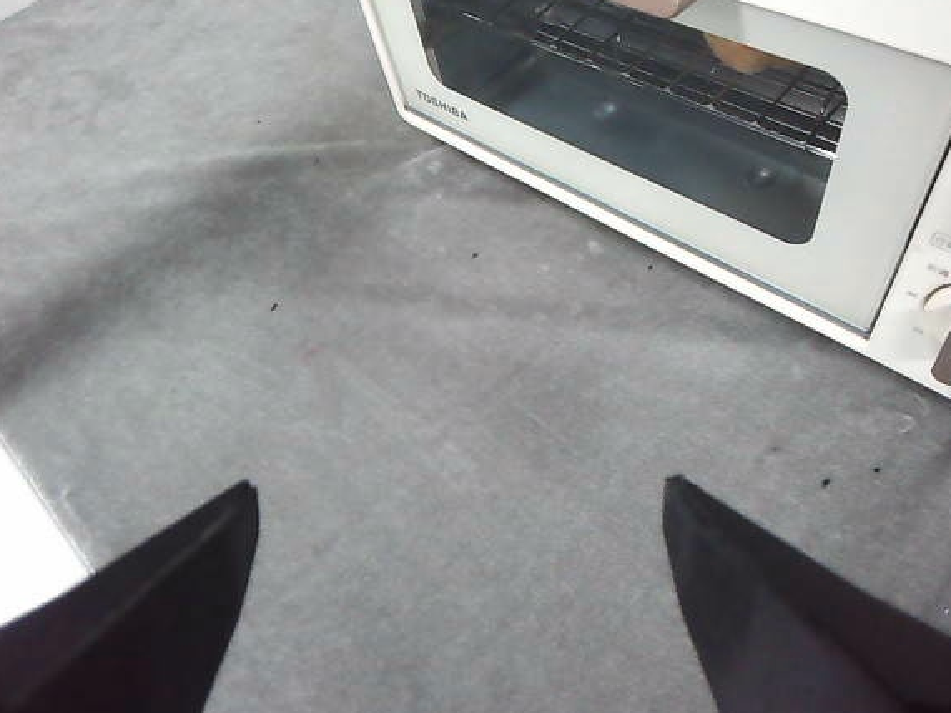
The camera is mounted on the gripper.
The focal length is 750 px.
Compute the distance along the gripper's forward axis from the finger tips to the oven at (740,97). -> 32.6 centimetres
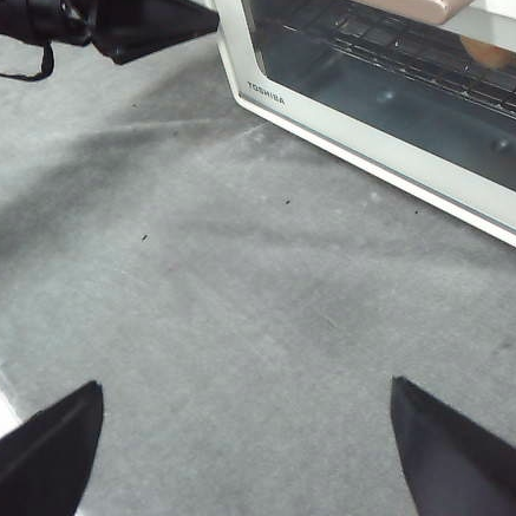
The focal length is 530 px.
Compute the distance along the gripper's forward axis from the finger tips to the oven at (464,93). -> 32.6 centimetres
